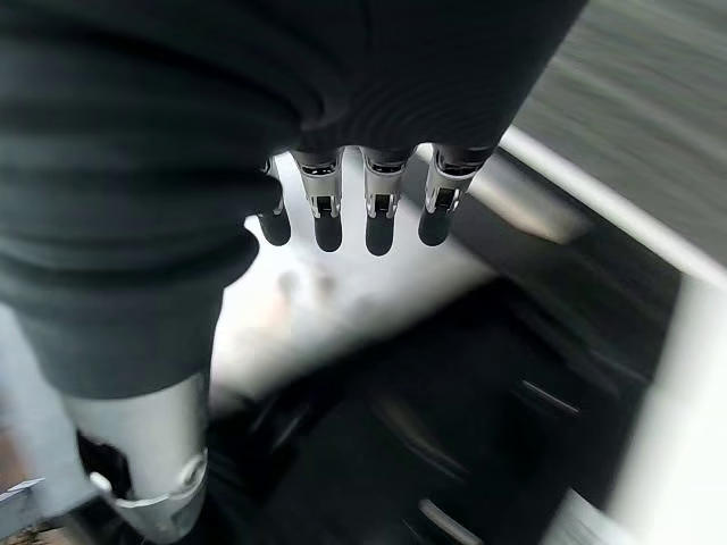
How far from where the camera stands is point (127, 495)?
82 millimetres

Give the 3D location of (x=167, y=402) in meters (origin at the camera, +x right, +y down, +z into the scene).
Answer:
(-0.035, 0.022, 0.070)

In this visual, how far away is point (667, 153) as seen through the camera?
1.462 feet

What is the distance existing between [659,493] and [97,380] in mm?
246

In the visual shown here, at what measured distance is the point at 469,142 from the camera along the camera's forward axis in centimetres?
9.2

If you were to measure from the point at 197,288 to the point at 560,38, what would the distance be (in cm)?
8.2

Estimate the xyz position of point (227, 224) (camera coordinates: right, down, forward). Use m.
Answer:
(-0.020, -0.011, 0.061)

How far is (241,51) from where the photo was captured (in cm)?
4.7

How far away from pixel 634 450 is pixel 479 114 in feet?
0.669

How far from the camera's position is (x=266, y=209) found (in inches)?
2.70

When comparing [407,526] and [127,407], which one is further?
[407,526]

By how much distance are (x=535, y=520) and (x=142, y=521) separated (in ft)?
0.538

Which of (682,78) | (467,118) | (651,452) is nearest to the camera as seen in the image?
(467,118)

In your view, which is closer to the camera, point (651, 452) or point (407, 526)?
point (407, 526)

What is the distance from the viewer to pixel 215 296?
6.5 centimetres

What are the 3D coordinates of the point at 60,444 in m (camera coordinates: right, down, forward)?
(-0.118, 0.063, 0.148)

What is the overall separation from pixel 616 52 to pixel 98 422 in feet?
2.079

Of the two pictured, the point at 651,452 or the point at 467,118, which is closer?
the point at 467,118

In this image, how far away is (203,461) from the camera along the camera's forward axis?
3.58 inches

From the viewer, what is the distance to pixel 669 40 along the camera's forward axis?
40.7 centimetres

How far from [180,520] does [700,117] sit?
2.036 ft

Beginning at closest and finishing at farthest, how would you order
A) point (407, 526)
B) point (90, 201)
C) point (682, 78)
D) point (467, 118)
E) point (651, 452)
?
point (90, 201) → point (467, 118) → point (407, 526) → point (651, 452) → point (682, 78)

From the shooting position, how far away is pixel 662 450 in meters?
0.192
